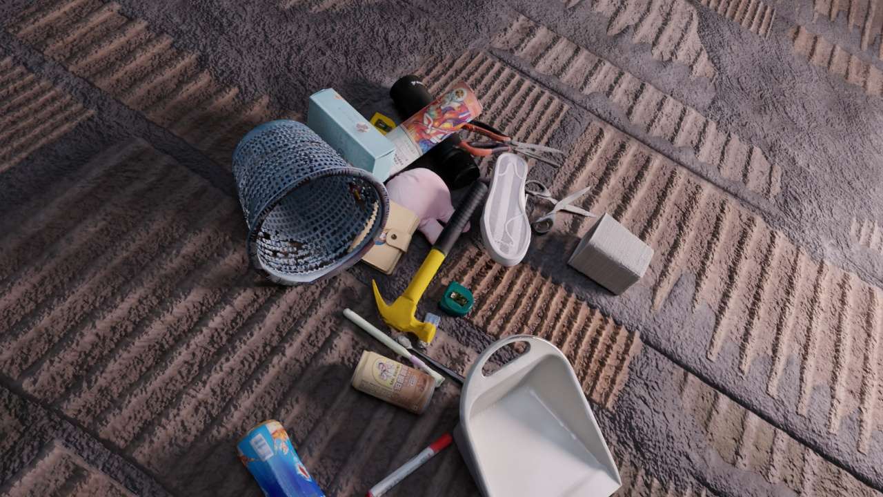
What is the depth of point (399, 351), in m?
0.966
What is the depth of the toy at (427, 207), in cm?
111.7
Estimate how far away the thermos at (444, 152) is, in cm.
122.7
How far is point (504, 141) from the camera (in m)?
1.166
